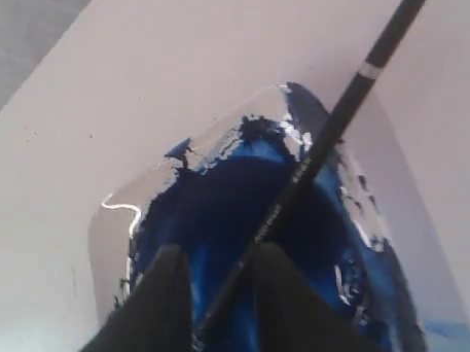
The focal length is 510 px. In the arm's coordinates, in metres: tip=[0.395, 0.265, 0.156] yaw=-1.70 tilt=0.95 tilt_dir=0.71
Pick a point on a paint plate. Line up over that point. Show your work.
Paint plate: pixel (203, 201)
Going straight down, the gripper lands at: (456, 282)
Error right in the image: about -0.156 m
Error up in the image: about 0.046 m
Image right, in the arm's axes = (cos(yaw), sin(yaw)) = (cos(-1.70), sin(-1.70)) = (-0.129, -0.992)
Image up, in the arm's axes = (-sin(yaw), cos(yaw)) = (0.992, -0.129)
Move = error right * image right + error up * image up = -0.156 * (-0.129, -0.992) + 0.046 * (0.992, -0.129) = (0.066, 0.149) m
Goal = tip + move = (0.395, 0.265) + (0.066, 0.149) = (0.461, 0.414) m
Length of the move = sqrt(0.066^2 + 0.149^2) = 0.163 m
Lined up before the move (within 0.02 m)? 0.163 >= 0.02, so no
